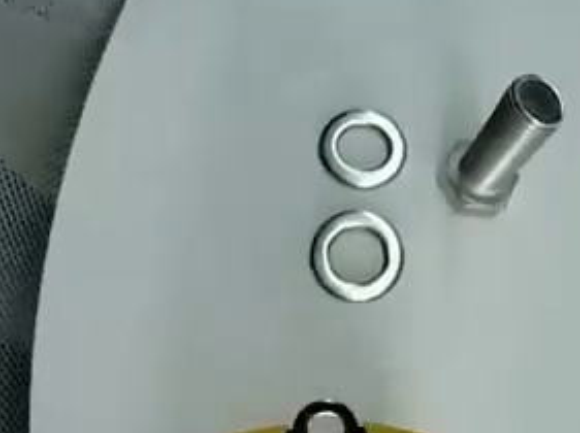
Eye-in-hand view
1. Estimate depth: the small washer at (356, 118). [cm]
18.5 cm
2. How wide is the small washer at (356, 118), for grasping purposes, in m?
0.036 m
